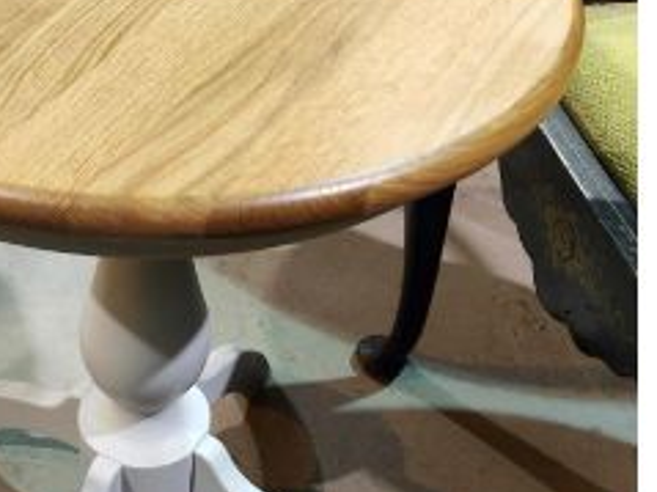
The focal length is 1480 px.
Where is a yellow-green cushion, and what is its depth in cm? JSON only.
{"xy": [608, 92], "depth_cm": 101.1}
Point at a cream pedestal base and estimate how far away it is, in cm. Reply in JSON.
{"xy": [147, 463], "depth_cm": 113.0}
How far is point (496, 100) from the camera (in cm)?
80.9
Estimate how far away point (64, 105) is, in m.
0.810
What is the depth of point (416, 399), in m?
1.372
